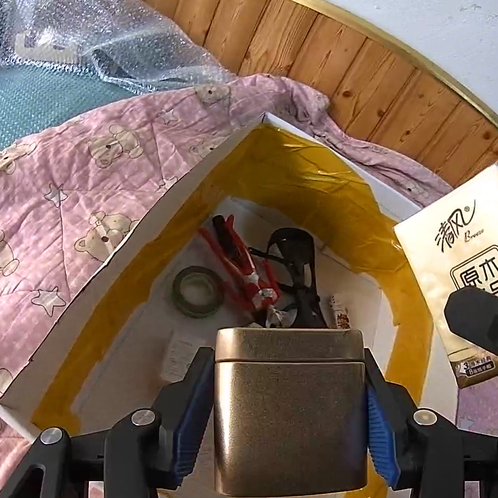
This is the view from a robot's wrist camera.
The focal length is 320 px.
1. The yellow tissue pack gets reached by a sideways scan starting at the image centre if the scan goes which way, left or right?
a: left b: right
b
2. For someone facing the lens head-on, which arm, right or left, could reach the yellow tissue pack without crossing their body?
a: left b: right
a
3. Suppose a fan blew on the wooden headboard located at (389, 96) from the side that faces the centre of the picture. Which way would it get pushed, right or left?
a: right b: left
a
4. Suppose we store range-from-camera for the tape roll and the yellow tissue pack. Which gets the maximum of the two ranges, the yellow tissue pack or the tape roll?
a: the tape roll b: the yellow tissue pack
a
